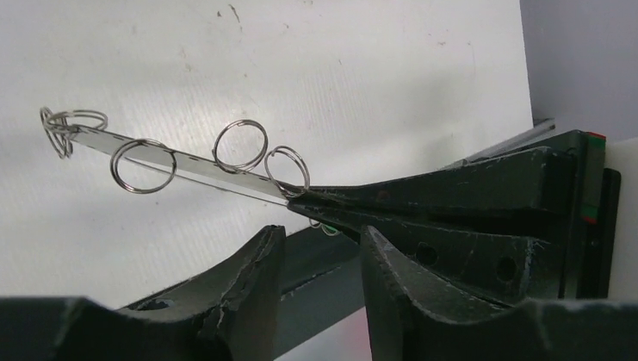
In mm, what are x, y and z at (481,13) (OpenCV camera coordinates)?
(242, -248, 551)

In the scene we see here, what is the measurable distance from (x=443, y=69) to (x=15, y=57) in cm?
47.0

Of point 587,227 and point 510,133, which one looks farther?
point 510,133

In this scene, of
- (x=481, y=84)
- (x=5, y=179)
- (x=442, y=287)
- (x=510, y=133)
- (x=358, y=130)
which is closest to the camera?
(x=442, y=287)

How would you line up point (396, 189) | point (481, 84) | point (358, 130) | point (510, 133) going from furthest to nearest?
point (510, 133), point (481, 84), point (358, 130), point (396, 189)

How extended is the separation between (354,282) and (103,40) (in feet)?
1.177

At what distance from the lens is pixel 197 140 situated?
14.00 inches

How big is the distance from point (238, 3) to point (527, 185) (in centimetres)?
34.0

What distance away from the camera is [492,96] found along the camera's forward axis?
1.893 ft

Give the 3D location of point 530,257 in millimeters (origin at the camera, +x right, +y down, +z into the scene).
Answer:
(63, 23, 110)

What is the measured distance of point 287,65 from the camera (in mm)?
399

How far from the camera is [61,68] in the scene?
0.983ft

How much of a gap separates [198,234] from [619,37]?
0.659 m

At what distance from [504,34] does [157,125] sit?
0.530 m

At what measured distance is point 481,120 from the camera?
0.566 metres

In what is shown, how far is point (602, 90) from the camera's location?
1.948 feet

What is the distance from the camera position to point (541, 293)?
0.357 ft

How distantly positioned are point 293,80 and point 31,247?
0.910 ft

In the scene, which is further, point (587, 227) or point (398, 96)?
point (398, 96)

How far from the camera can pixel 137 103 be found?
32.8 cm

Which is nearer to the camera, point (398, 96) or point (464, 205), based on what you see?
point (464, 205)

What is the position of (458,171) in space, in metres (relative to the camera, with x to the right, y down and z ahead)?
(0.053, -0.004, 0.141)

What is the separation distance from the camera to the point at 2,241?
0.936ft
